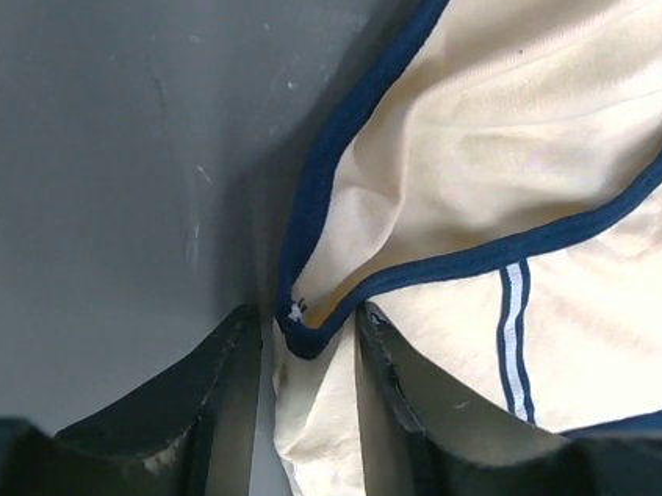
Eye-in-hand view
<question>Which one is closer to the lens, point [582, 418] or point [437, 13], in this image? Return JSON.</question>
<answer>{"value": "point [437, 13]"}</answer>
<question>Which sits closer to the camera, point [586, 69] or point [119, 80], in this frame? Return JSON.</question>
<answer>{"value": "point [119, 80]"}</answer>
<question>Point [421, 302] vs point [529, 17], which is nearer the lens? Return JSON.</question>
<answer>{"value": "point [529, 17]"}</answer>
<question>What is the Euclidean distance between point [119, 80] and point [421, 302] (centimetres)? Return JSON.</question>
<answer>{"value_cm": 9.3}</answer>
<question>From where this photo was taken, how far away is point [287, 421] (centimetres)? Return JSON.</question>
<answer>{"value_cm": 16.6}</answer>
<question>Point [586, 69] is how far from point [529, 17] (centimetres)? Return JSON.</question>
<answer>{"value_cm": 2.0}</answer>
